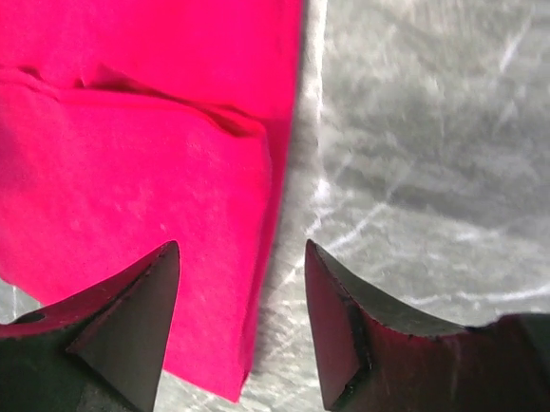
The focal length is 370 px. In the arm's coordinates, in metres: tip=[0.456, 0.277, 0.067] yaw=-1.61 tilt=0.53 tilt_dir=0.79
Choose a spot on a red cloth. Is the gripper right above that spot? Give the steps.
Red cloth: at (118, 109)
Going straight down, the gripper lands at: (270, 210)
Error right in the image: about -0.074 m
Error up in the image: about 0.041 m
Image right, in the arm's axes = (cos(yaw), sin(yaw)) = (cos(-1.61), sin(-1.61)) = (-0.039, -0.999)
Image up, in the arm's axes = (-sin(yaw), cos(yaw)) = (0.999, -0.039)
Move = error right * image right + error up * image up = -0.074 * (-0.039, -0.999) + 0.041 * (0.999, -0.039) = (0.044, 0.072) m
Target = tip + move = (0.456, 0.277) + (0.044, 0.072) = (0.500, 0.349) m
Distance to move = sqrt(0.044^2 + 0.072^2) = 0.084 m
Lined up (within 0.02 m)? 0.084 >= 0.02, so no
